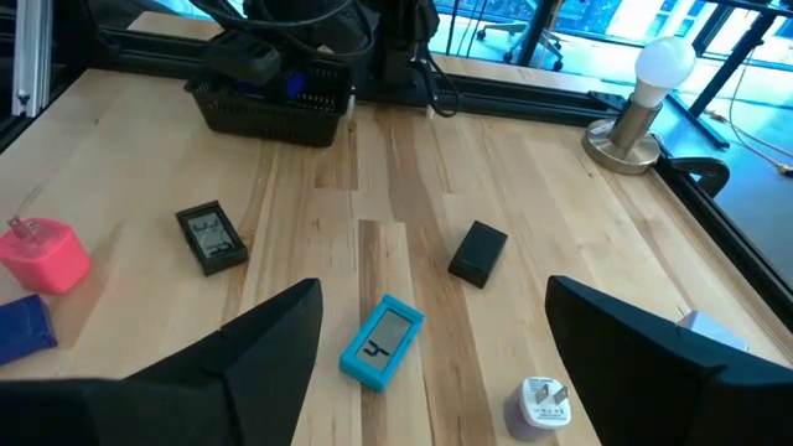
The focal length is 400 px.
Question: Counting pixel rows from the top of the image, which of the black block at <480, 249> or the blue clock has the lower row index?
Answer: the black block

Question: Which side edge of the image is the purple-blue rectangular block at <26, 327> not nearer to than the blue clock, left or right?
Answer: right

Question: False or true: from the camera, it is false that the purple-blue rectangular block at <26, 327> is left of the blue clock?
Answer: false

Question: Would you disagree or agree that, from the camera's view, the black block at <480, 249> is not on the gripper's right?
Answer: disagree

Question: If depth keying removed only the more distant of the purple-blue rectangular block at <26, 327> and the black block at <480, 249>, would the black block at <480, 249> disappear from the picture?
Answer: yes

